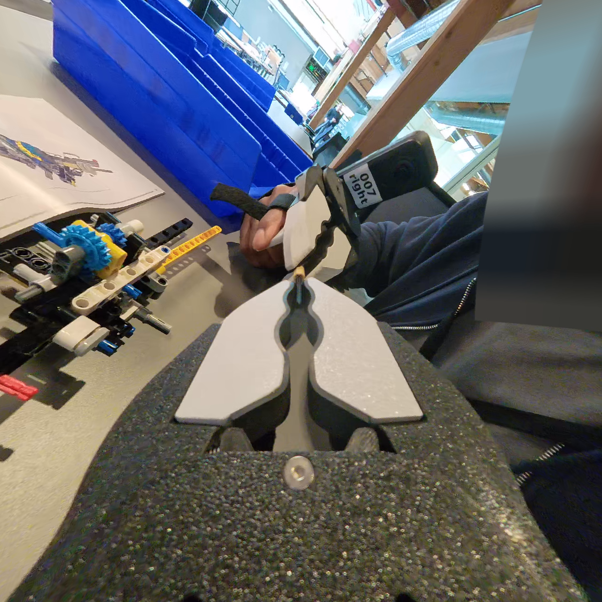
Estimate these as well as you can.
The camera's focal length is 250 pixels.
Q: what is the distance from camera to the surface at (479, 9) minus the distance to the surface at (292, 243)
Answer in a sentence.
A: Seen from the camera, the surface at (479, 9) lies further off than the surface at (292, 243) by about 105.2 centimetres.
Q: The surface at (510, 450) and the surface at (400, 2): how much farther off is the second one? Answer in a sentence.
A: Behind the surface at (510, 450), at a greater camera distance, sits the surface at (400, 2), by 403.0 centimetres.
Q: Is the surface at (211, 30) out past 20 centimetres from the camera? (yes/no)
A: Yes.
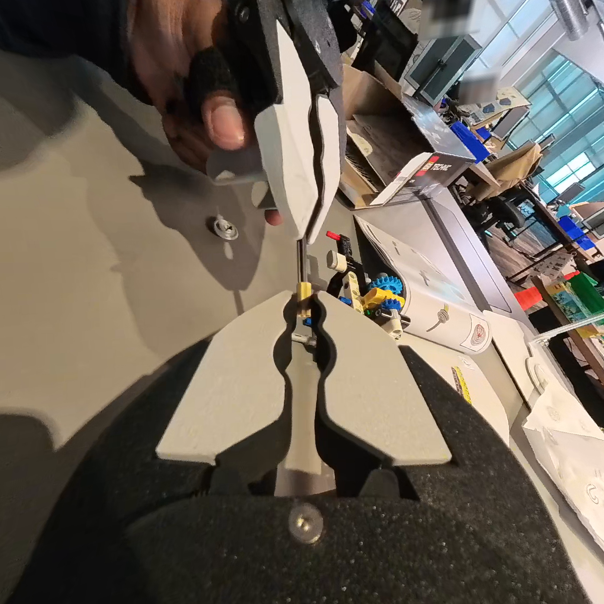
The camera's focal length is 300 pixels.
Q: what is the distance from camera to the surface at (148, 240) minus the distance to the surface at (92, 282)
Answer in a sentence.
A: Seen from the camera, the surface at (148, 240) lies further off than the surface at (92, 282) by about 3.2 centimetres.
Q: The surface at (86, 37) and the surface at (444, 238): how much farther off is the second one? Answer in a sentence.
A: Behind the surface at (86, 37), at a greater camera distance, sits the surface at (444, 238), by 32.1 centimetres.
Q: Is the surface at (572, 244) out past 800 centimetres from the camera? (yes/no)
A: No.
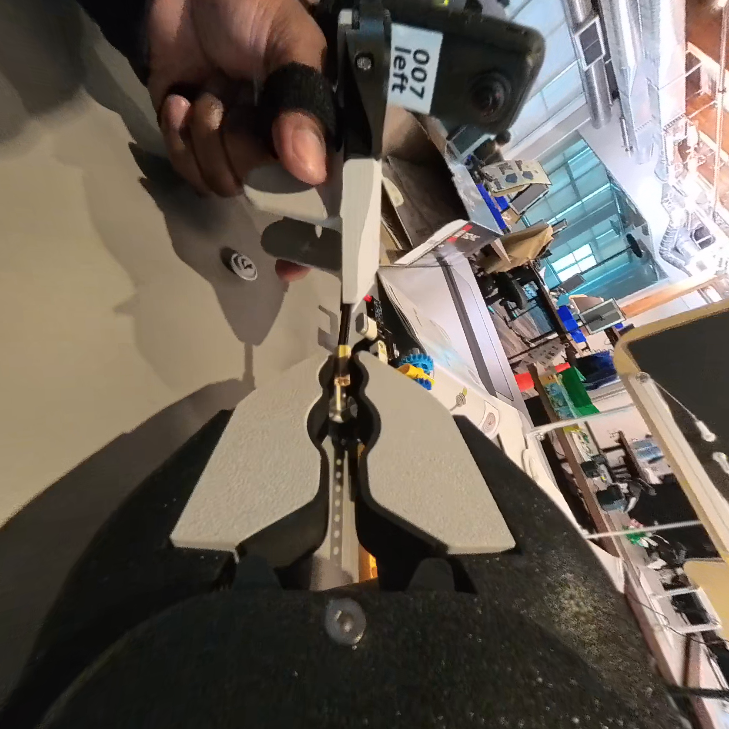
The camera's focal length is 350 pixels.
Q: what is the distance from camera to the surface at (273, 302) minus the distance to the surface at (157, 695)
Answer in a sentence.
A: Seen from the camera, the surface at (273, 302) lies further off than the surface at (157, 695) by about 18.7 centimetres.
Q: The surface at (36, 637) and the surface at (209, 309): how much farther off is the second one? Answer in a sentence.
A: Behind the surface at (36, 637), at a greater camera distance, sits the surface at (209, 309), by 9.7 centimetres.
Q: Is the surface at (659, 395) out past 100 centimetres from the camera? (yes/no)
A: No.
